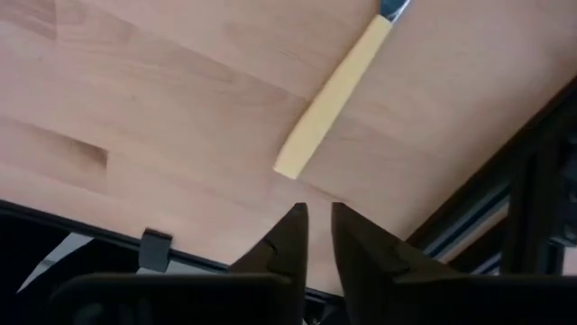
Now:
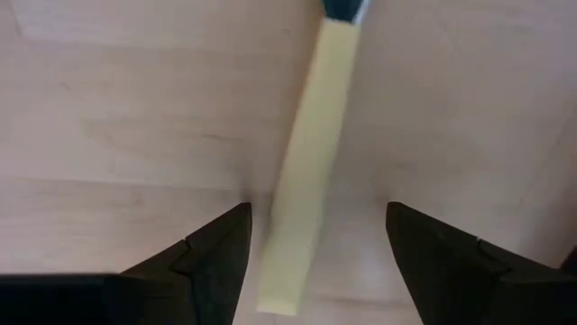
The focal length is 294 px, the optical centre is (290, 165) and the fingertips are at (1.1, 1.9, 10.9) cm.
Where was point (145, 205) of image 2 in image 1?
[235, 85]
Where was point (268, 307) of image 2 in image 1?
[281, 169]
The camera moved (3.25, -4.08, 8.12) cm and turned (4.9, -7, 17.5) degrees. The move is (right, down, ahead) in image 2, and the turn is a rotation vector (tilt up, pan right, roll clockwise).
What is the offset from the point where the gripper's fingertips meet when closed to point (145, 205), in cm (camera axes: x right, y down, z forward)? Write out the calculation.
Same point in image 1: (235, 85)
Lens distortion: small
With the camera's turn undone = (235, 85) rotated by (-4.9, 7, -17.5) degrees = (255, 126)
Shift in x = 255 − 145 = 110 px
Pixels from centre = 255 − 290 = -35 px
Depth = (focal length × move right − pixels from centre × move ahead) / shift = (294 × 3.25 − (-35) × 8.12) / 110 = (955.5 − (-284.2)) / 110 = 1239.7 / 110 = 11.3 cm
Right of the camera = (x − centre x) × depth / focal length = (145 − 290) × 11.3 / 294 = -5.6 cm
Down from the camera = (y − centre y) × depth / focal length = (205 − 165) × 11.3 / 294 = 1.5 cm
From the fingertips = (right, down, depth) − fingertips = (-5.6, 1.5, 11.3) − (1.1, 1.9, 10.9) = (-6.7, -0.4, 0.4) cm
Between the fingers? no
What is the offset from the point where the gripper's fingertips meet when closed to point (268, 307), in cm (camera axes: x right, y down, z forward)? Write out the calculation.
Same point in image 1: (281, 169)
Lens distortion: small
With the camera's turn undone = (281, 169) rotated by (-4.9, 7, -17.5) degrees = (322, 191)
Shift in y = 191 − 307 = -116 px
Pixels from centre = 191 − 165 = 26 px
Depth = (focal length × move down − pixels from centre × move ahead) / shift = (294 × (-4.08) − 26 × 8.12) / (-116) = (-1199.52 − 211.12) / (-116) = -1410.64 / (-116) = 12.2 cm
Right of the camera = (x − centre x) × depth / focal length = (268 − 290) × 12.2 / 294 = -0.9 cm
Down from the camera = (y − centre y) × depth / focal length = (307 − 165) × 12.2 / 294 = 5.9 cm
From the fingertips = (right, down, depth) − fingertips = (-0.9, 5.9, 12.2) − (1.1, 1.9, 10.9) = (-2.0, 4.0, 1.3) cm
Between the fingers? no
